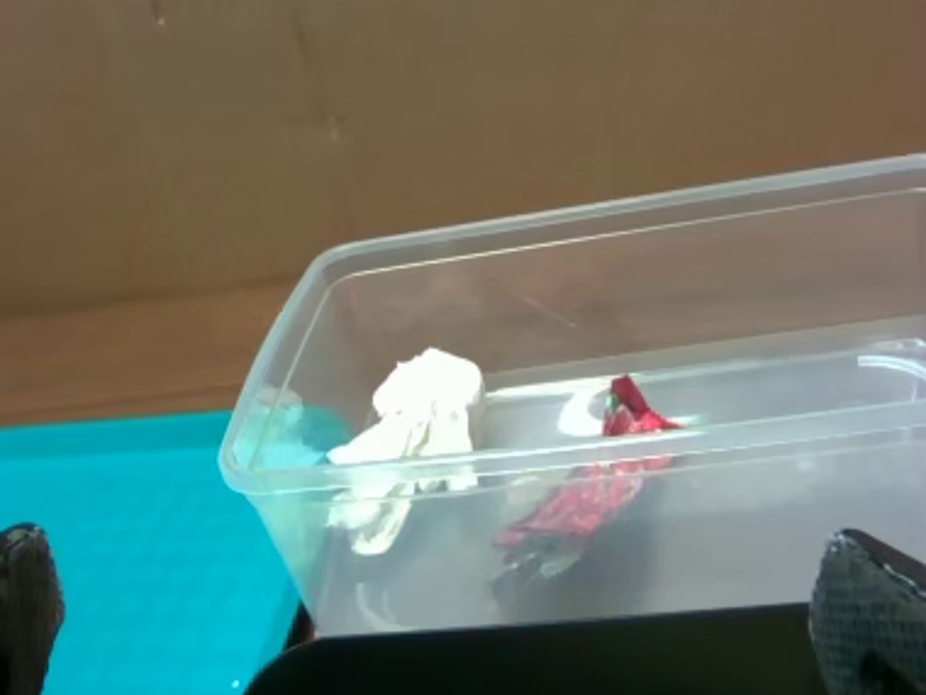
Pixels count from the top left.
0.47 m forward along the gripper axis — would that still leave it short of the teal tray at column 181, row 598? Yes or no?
no
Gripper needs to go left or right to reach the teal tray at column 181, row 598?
left
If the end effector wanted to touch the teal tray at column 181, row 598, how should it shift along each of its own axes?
left: 0.114 m; down: 0.208 m; forward: 0.191 m
